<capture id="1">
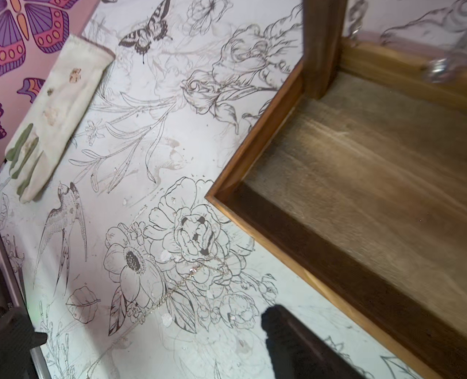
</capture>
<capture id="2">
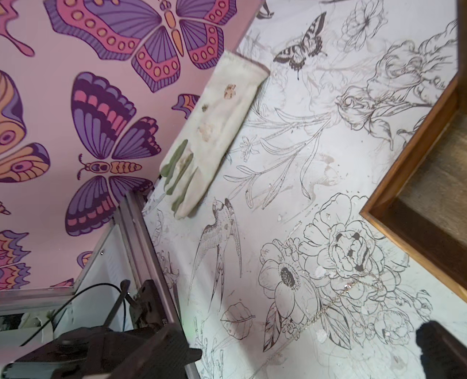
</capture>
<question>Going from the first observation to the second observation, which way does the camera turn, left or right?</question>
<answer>Left</answer>
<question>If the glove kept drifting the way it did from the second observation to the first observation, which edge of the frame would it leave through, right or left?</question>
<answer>Left</answer>
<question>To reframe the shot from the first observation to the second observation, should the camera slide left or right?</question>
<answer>Left</answer>
